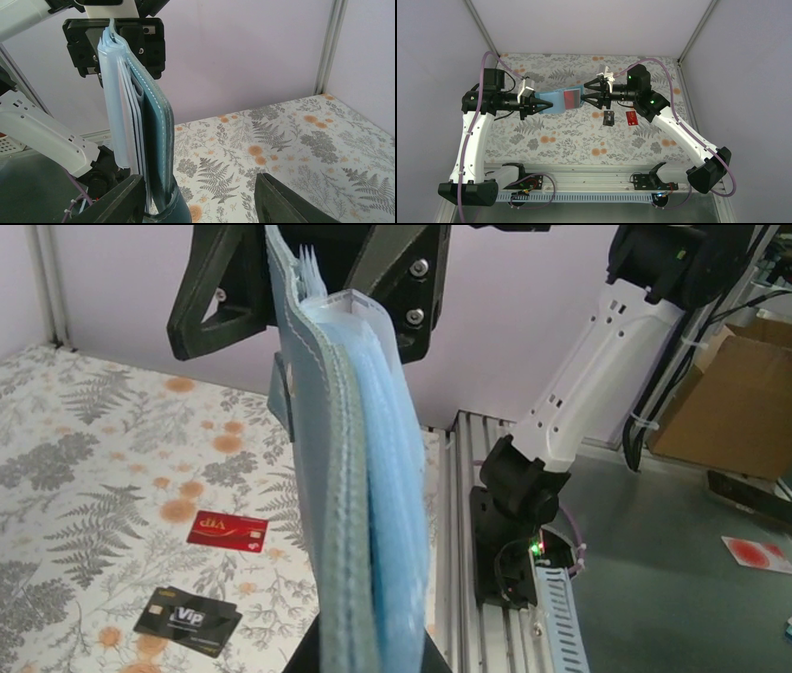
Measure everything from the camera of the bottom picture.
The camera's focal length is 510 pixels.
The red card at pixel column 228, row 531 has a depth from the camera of 23.1 in.
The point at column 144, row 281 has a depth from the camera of 32.1 in.
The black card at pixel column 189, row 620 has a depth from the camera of 19.1 in.
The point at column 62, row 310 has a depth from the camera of 33.4 in.
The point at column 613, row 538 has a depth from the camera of 28.6 in.
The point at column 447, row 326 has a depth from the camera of 32.7 in.
